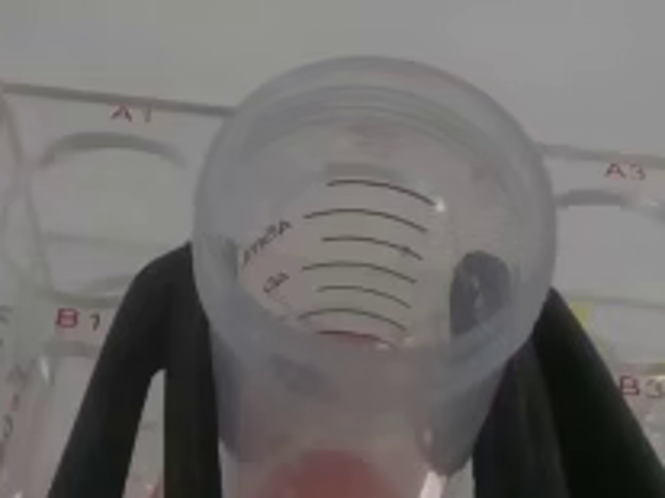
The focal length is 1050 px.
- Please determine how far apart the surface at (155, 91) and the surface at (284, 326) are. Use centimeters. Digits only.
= 17.3
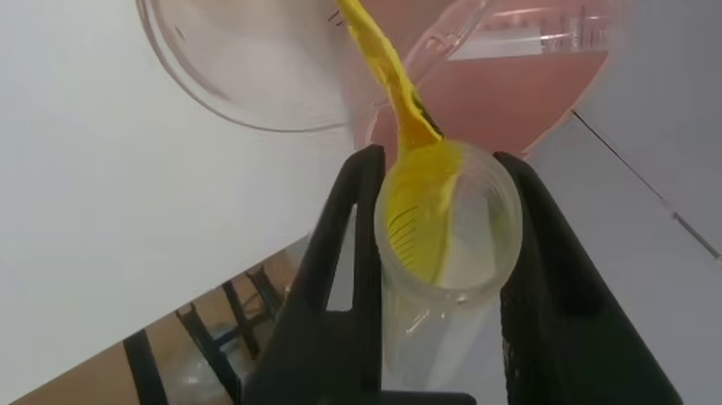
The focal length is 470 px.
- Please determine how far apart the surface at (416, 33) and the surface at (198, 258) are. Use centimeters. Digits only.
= 24.0
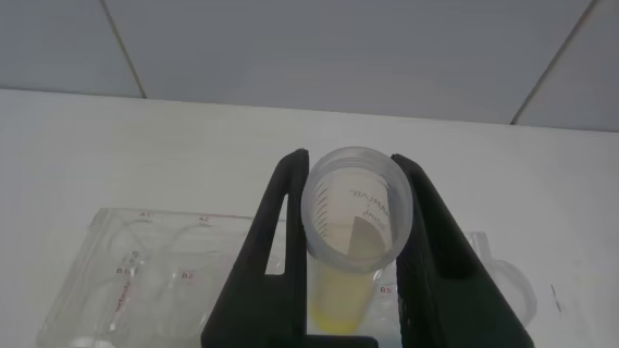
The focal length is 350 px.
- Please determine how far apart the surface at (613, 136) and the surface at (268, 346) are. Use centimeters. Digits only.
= 46.5
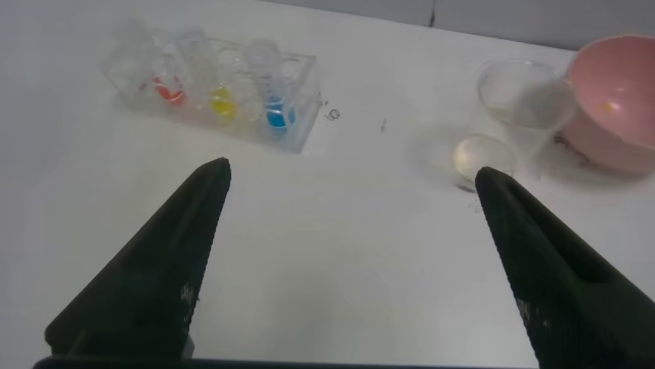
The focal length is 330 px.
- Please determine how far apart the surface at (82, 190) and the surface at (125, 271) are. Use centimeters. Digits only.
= 39.8
